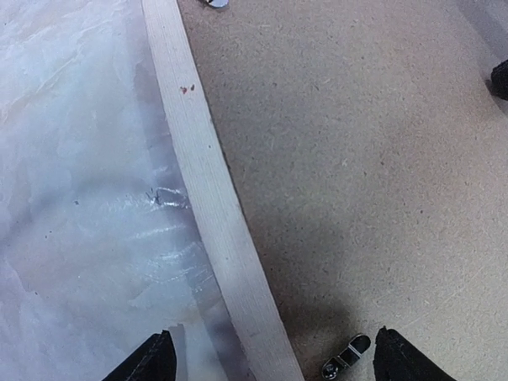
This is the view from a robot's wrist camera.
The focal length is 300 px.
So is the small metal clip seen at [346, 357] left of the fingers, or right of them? Right.
